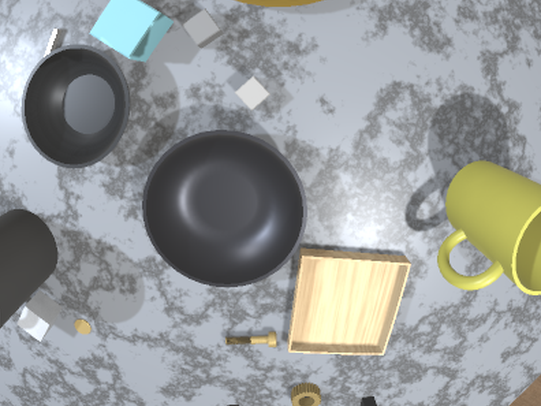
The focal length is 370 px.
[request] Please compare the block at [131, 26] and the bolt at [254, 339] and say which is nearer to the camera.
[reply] The block.
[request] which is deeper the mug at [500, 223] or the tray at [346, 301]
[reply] The tray.
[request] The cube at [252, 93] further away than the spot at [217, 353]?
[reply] Nope.
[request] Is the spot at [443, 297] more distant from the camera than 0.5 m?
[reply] Nope.
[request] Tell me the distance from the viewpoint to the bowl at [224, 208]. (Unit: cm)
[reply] About 29.4 cm.
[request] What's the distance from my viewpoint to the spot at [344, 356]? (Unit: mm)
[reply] About 346 mm.
